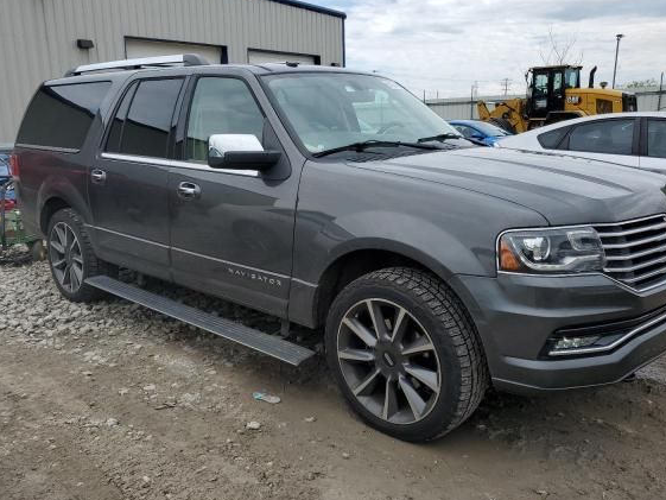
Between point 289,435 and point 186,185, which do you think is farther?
point 186,185

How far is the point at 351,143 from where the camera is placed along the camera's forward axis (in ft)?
11.8

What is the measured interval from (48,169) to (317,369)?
3.03m

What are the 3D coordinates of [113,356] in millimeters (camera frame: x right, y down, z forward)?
(-1528, 744, 4303)

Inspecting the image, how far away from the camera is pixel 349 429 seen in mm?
3270

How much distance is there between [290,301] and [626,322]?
171 centimetres

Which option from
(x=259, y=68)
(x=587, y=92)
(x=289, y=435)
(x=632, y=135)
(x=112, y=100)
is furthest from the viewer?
(x=587, y=92)

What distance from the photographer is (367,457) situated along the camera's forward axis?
2998 millimetres

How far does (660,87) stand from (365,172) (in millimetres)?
33336

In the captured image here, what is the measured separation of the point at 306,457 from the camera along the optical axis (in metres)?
3.02

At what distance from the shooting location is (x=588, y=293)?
100 inches

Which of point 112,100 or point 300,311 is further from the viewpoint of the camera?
point 112,100

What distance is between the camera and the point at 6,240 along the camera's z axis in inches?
270

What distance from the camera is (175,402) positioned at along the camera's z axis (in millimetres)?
3617

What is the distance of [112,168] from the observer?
15.0 ft

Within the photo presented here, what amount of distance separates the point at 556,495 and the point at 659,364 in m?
1.74

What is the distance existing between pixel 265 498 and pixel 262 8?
18.7m

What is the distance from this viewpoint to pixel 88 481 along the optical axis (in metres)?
2.85

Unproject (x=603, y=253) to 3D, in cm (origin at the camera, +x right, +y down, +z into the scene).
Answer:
(115, 2, 261)

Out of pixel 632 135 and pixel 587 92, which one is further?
pixel 587 92

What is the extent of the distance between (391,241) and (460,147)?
1.22m

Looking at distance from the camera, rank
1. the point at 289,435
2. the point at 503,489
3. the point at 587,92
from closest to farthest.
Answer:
1. the point at 503,489
2. the point at 289,435
3. the point at 587,92

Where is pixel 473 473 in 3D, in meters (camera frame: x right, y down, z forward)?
(0.65, 1.04, 2.87)
